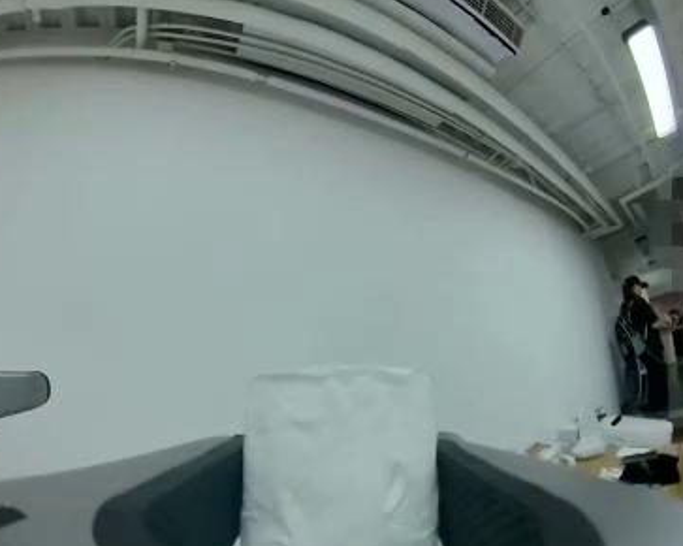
Give me the range from the camera to point [322, 245].
Answer: 3.6 feet
Which one's nearer, point [364, 121] or point [467, 198]?
Answer: point [364, 121]
What is the distance between the camera and point [420, 166]?
Answer: 5.3 feet
How far is point [505, 80] from where the picture was taken?
Answer: 5.2 feet
Quick one: depth of point [407, 61]?
Answer: 4.0 feet
dist point [322, 245] to point [420, 166]?
Answer: 3.0 feet
